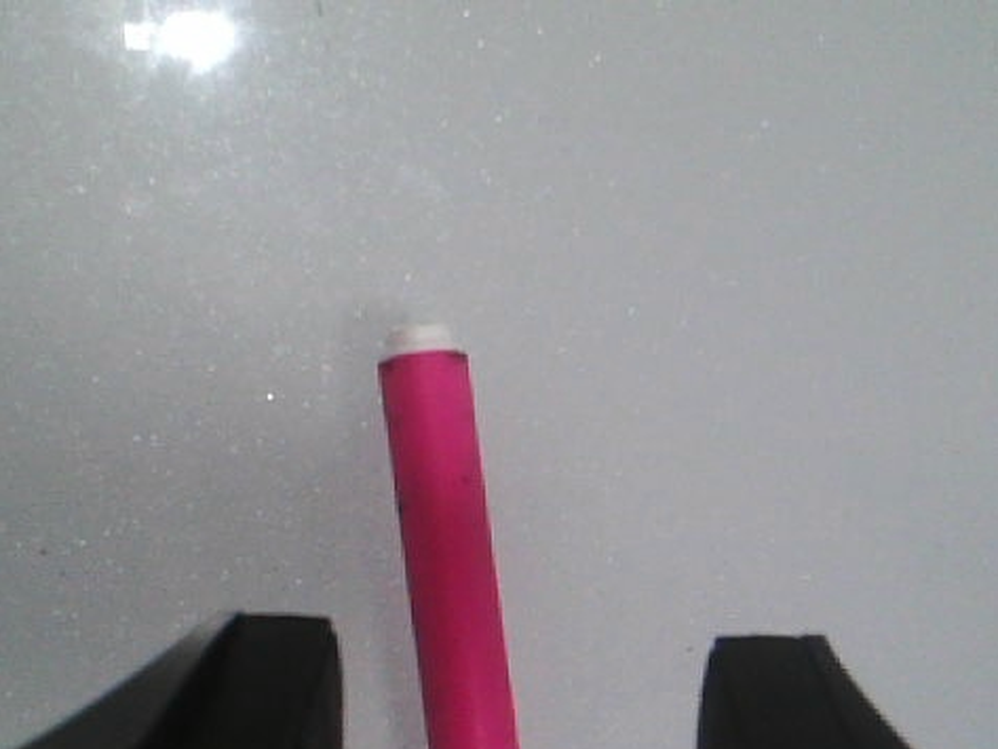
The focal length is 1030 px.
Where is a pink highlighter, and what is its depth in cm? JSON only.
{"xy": [423, 374], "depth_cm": 17.5}
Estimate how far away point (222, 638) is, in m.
0.107
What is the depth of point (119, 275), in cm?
18.2
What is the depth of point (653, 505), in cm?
19.5
